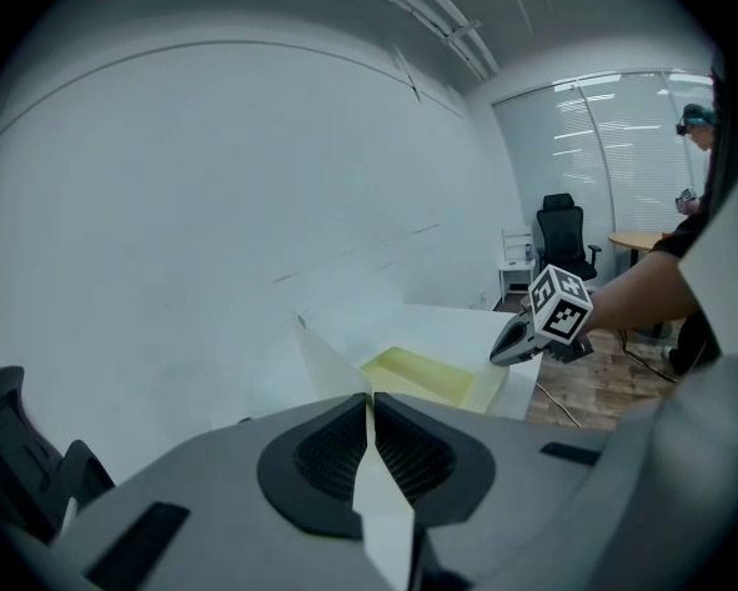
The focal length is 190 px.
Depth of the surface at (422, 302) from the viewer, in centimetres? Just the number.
104.2

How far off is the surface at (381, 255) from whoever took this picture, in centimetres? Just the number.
84.2

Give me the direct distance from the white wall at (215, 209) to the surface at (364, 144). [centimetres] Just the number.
70.8

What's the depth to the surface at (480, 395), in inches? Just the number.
11.5

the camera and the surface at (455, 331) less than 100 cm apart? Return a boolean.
true

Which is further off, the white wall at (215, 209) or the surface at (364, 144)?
surface at (364, 144)

